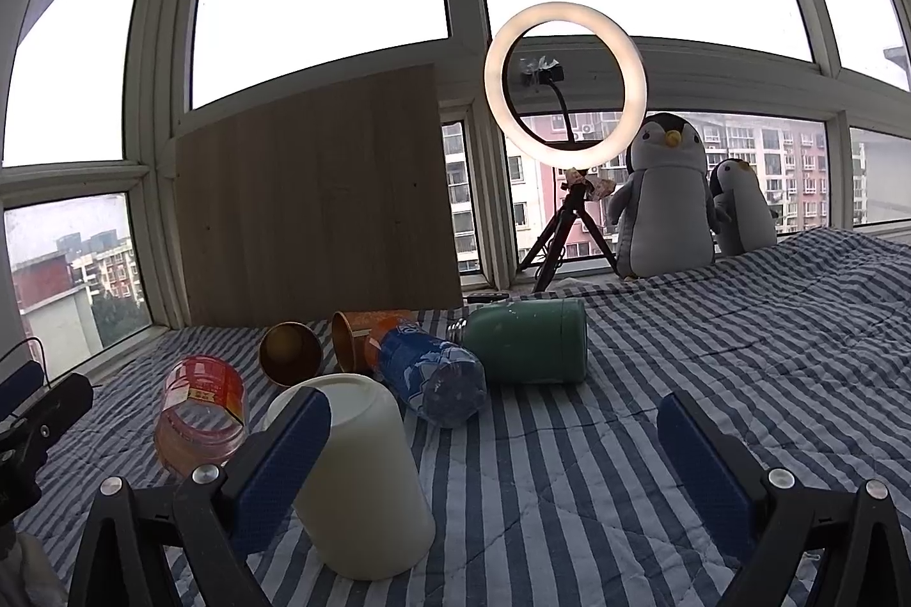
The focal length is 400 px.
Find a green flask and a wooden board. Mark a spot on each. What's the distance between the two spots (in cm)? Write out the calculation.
Green flask: pixel (534, 340), depth ≈ 32.7 cm
Wooden board: pixel (314, 207), depth ≈ 60.5 cm
Difference across the image ≈ 37.1 cm
Depth difference = 60.5 - 32.7 = 27.8 cm
Distance = √(difference across the image² + depth difference²) = √(37.1² + 27.8²) = 46.4 cm
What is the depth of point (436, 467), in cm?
25.1
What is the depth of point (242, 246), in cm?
61.0
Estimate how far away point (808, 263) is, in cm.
49.4
